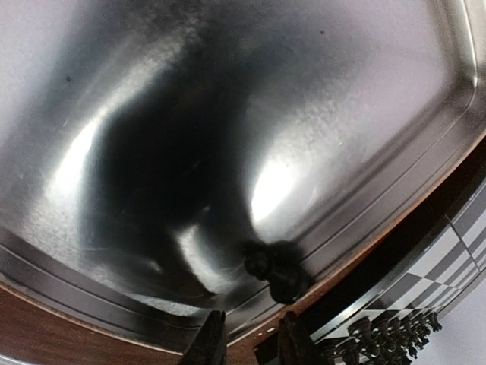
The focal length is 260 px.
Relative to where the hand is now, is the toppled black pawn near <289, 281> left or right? Right.
